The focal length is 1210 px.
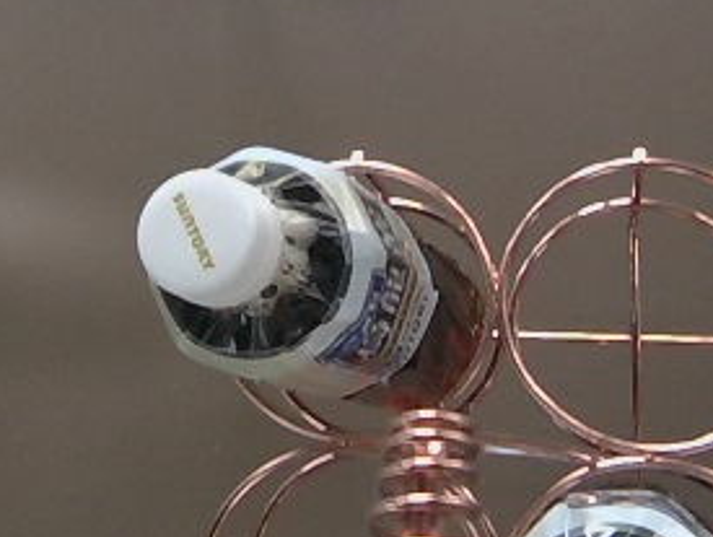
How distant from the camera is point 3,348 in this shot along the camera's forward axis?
0.627 meters

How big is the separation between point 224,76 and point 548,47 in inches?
6.55

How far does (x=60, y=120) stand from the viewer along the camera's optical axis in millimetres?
635

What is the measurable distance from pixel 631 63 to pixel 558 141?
0.051 metres

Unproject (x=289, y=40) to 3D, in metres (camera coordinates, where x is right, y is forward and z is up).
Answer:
(-0.035, 0.613, 0.118)

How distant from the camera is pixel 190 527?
599 mm

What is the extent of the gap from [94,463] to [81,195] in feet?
0.446

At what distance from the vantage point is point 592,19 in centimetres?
58.1

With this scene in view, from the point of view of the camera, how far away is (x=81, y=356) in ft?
2.027

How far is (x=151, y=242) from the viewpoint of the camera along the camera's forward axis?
279 mm

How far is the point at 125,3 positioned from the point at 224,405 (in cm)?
21.9

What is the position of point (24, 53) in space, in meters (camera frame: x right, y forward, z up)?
(-0.180, 0.643, 0.117)

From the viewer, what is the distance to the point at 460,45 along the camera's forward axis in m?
0.593

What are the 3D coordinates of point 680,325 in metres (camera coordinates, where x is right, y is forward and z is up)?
(0.147, 0.559, -0.025)

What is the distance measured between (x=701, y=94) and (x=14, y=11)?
0.363 meters

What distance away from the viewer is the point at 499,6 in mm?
591

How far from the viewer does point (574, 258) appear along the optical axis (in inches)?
22.56

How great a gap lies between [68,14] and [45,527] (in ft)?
0.876
